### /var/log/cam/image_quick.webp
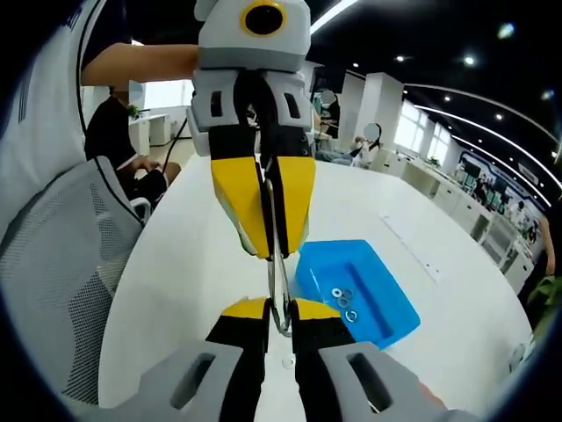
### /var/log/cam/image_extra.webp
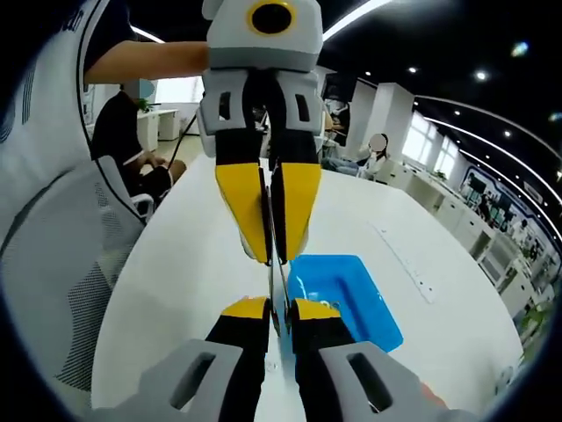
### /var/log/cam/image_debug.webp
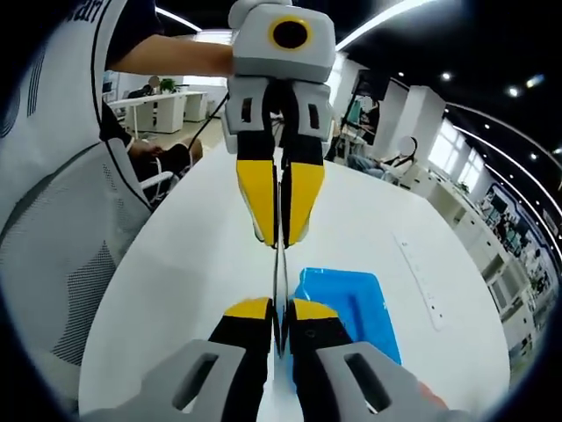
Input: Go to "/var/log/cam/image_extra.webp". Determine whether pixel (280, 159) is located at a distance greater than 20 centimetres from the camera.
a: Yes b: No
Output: b: No
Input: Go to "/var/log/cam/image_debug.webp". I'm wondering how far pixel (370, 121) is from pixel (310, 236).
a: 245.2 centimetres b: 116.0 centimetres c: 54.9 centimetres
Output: a: 245.2 centimetres
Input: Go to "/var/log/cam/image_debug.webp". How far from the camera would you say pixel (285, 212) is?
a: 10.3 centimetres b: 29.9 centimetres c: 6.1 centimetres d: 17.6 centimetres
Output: a: 10.3 centimetres
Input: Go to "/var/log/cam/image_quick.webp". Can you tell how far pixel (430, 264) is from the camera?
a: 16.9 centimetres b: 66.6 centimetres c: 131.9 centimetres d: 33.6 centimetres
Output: d: 33.6 centimetres
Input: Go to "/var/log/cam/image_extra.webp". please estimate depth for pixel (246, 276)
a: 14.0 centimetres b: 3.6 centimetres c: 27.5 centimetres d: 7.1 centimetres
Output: c: 27.5 centimetres
